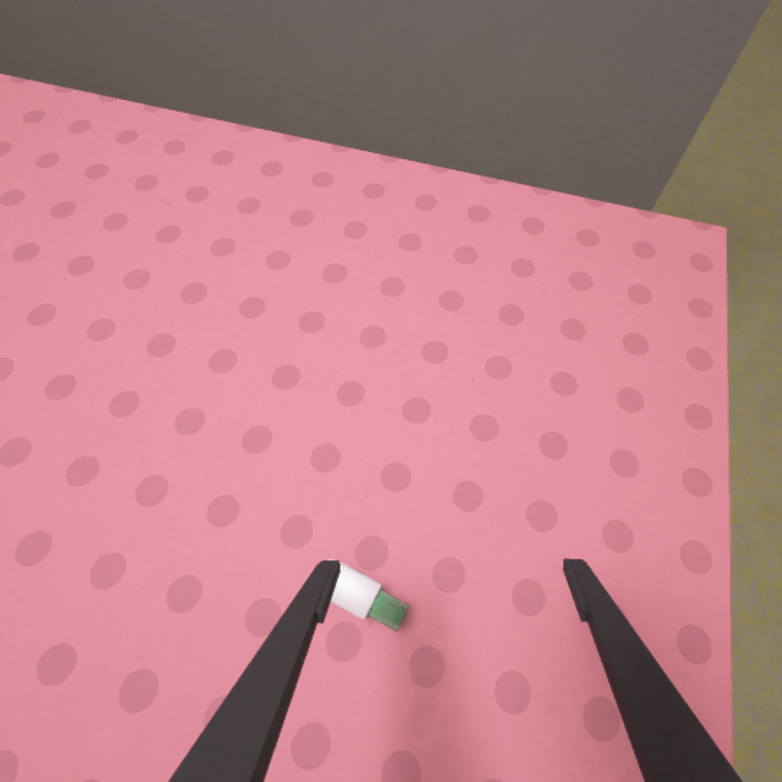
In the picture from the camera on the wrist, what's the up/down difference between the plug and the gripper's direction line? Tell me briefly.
About 2.3 in down.

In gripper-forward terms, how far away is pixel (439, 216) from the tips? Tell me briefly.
About 8.9 in, forward only.

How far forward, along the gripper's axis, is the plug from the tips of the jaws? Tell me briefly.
It's 2.0 in.

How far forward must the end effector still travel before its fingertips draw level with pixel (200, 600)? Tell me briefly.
I'd say 2.2 in.

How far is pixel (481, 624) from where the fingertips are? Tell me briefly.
Estimated at 3.7 in.

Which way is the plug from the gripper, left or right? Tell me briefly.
From what I can see, left.

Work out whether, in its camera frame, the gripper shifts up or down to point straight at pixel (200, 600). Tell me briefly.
Go down to aim at pixel (200, 600).

